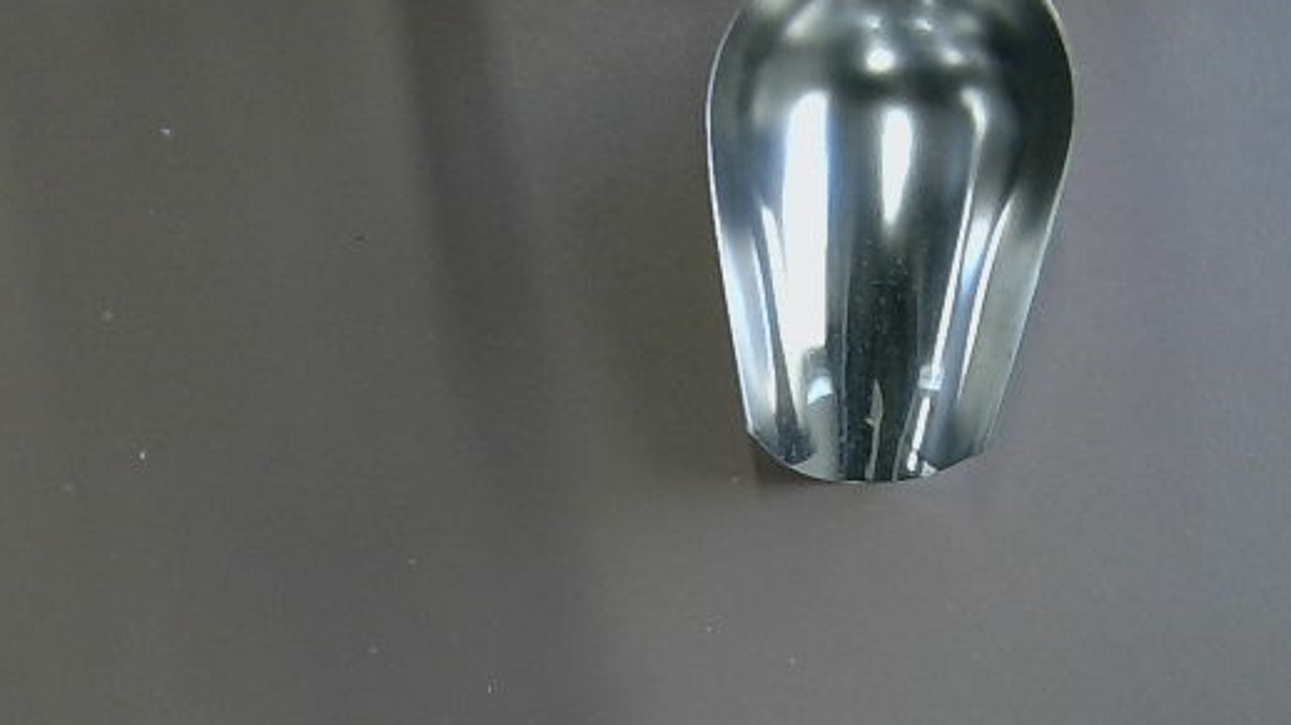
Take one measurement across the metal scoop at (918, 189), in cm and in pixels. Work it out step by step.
True span ≈ 9.5 cm
Endpoints: (709, 189), (1062, 189)
Span in the image = 1062 - 709 = 353 px
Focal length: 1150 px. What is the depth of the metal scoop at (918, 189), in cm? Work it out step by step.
Depth = focal length × true span / span in the image = 1150 × 9.5 / 353 = 30.9 cm
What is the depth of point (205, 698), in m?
0.342
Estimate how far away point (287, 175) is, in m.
0.341
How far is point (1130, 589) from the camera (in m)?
0.341
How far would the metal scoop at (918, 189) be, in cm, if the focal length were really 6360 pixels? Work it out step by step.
Depth = focal length × true span / span in the image = 6360 × 9.5 / 353 = 171.2 cm
